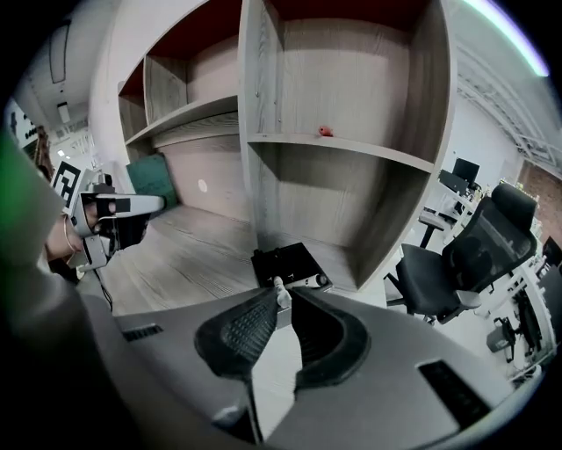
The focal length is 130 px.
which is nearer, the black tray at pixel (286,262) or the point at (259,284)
the point at (259,284)
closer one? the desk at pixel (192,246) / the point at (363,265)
the point at (363,265)
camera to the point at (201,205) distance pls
approximately 500 mm
